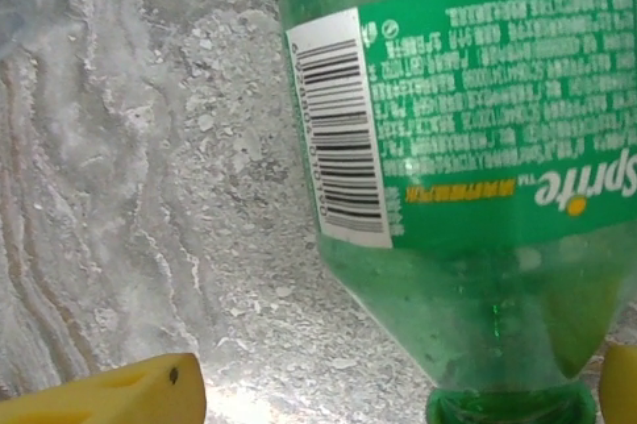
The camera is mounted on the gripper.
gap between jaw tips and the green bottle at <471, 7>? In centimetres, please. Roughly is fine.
6
